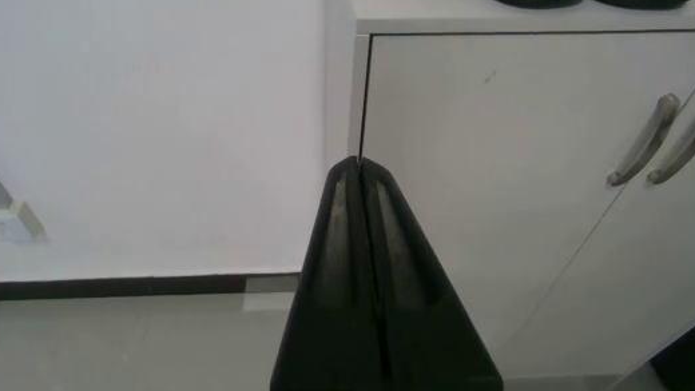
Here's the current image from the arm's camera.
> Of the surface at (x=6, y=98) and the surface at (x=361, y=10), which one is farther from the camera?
the surface at (x=6, y=98)
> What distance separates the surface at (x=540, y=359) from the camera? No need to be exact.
roughly 26 inches
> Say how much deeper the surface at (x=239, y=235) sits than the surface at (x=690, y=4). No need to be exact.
roughly 20 inches
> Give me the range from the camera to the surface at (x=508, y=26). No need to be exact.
roughly 10 inches
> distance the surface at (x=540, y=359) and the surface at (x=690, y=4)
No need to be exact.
roughly 21 inches
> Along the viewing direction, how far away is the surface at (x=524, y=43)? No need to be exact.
roughly 10 inches
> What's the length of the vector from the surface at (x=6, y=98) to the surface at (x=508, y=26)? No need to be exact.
roughly 24 inches
